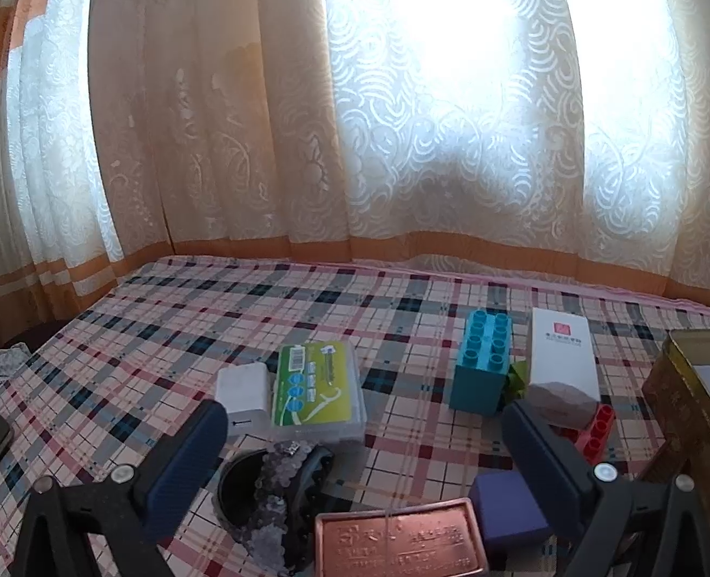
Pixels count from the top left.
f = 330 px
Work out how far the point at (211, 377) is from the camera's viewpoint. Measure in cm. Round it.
24 centimeters, roughly.
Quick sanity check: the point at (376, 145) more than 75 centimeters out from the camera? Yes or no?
No.
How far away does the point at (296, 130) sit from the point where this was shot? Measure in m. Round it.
0.33 meters from the camera.
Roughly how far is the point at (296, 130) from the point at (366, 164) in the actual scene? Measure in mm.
Close to 87 millimeters.
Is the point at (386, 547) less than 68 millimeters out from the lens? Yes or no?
No.
